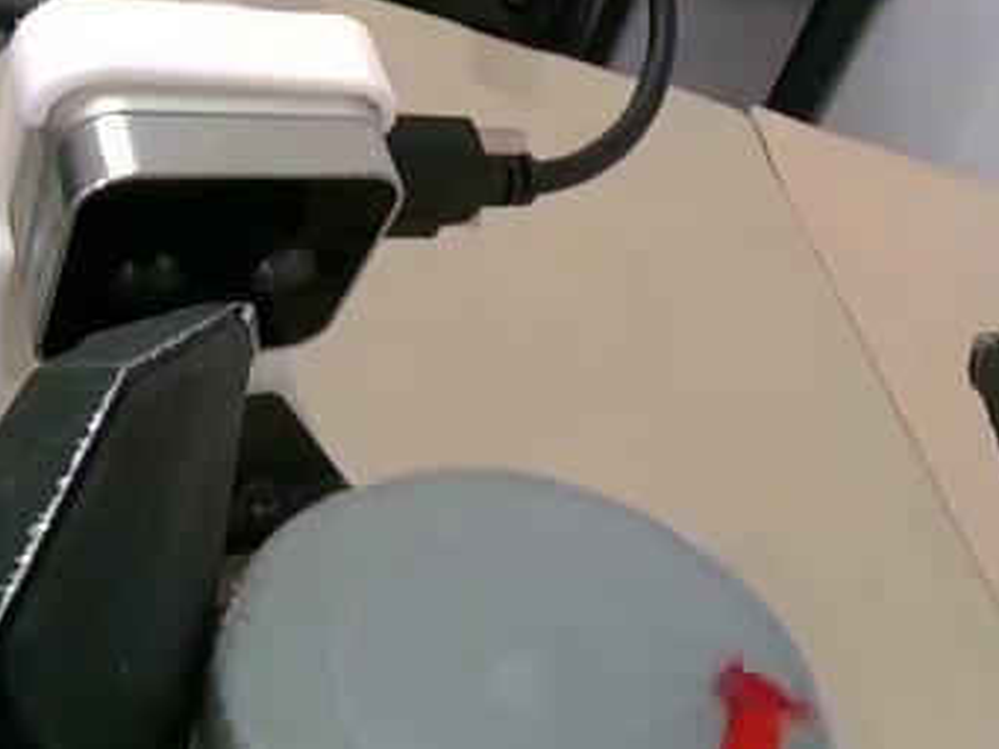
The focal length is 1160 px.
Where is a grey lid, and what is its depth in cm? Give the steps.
Pixel: (486, 653)
Opposite edges: (220, 636), (830, 748)
Size in the image = √((830 - 220)² + (748 - 636)²) = 620 px
True size ≈ 4.5 cm
Depth = focal length · true size / size in the image = 1160 · 4.5 / 620 = 8.4 cm
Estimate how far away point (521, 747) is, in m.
0.074
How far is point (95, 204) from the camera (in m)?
0.127
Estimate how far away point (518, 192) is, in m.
0.194
